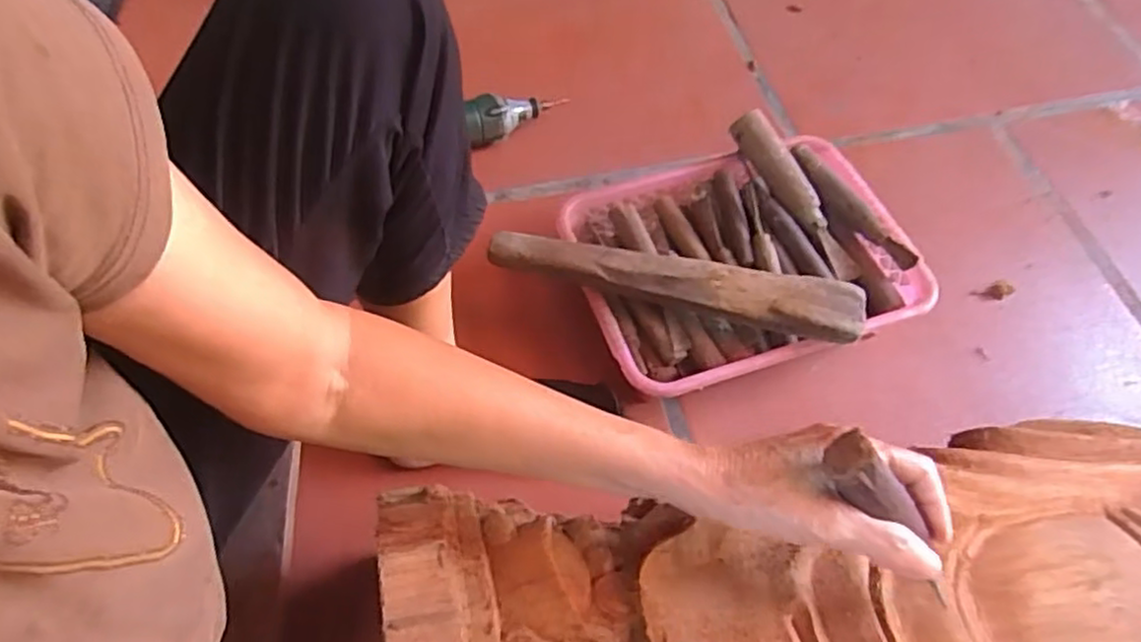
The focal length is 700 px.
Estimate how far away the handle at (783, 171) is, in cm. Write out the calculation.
Endpoints: (740, 116), (820, 231)
Actual size ≈ 14.5 cm
Apparent size = √((820 − 740)² + (231 − 116)²) = 140 px
Distance = focal length × actual size ÷ apparent size = 700 × 14.5 ÷ 140 = 72.5 cm
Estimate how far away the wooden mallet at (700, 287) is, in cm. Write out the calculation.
Endpoints: (488, 254), (866, 318)
Actual size ≈ 35.1 cm
Apparent size = √((866 − 488)² + (318 − 254)²) = 383 px
Distance = focal length × actual size ÷ apparent size = 700 × 35.1 ÷ 383 = 64.2 cm
